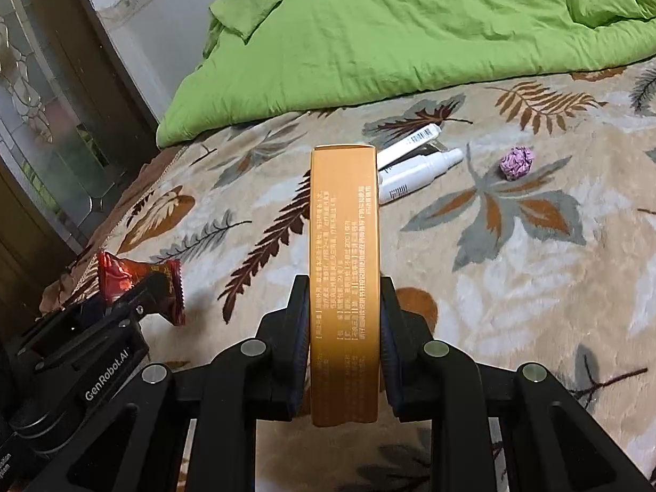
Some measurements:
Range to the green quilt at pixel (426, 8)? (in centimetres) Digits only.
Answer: 49
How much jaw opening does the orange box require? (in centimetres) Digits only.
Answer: 2
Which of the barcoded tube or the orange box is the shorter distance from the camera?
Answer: orange box
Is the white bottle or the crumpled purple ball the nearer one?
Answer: crumpled purple ball
